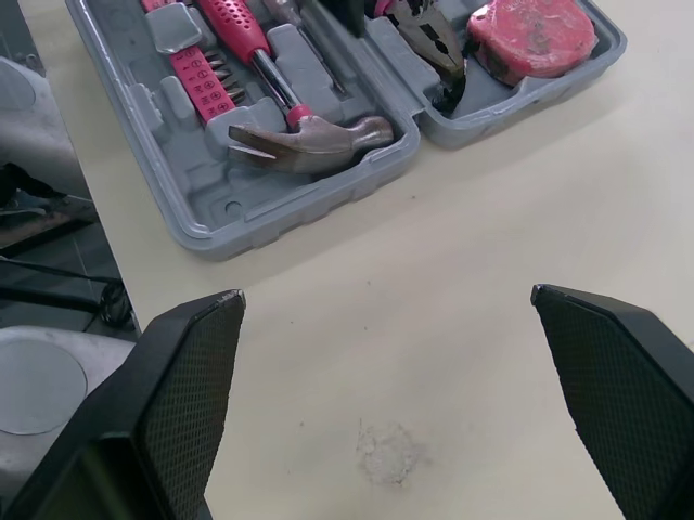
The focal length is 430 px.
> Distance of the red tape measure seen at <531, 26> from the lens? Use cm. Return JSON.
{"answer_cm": 22.2}
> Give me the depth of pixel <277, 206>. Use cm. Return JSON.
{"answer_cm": 18.0}
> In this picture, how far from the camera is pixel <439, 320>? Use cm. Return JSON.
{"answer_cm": 18.6}
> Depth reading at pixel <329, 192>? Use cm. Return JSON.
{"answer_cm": 18.5}
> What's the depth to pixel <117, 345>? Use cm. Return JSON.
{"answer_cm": 29.4}
